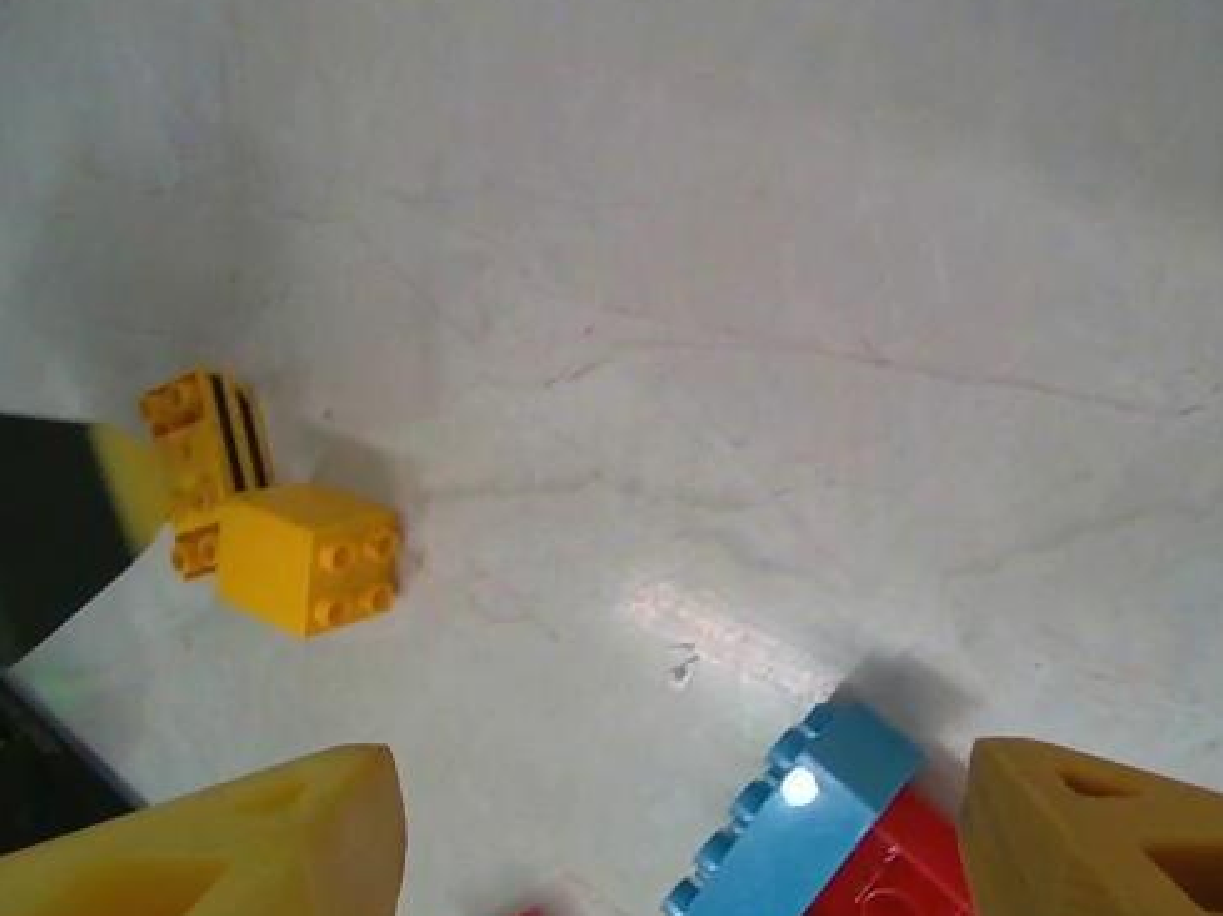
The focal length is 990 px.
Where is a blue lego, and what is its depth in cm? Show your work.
Location: (844, 762)
Opposite edges: (731, 809), (825, 883)
Span in pixels = √((825 − 731)² + (883 − 809)²) = 120 px
Actual span ≈ 2.3 cm
Distance = focal length × actual span / span in pixels = 990 × 2.3 / 120 = 19.0 cm
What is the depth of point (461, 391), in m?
0.274
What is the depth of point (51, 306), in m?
0.374
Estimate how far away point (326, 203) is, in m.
0.294
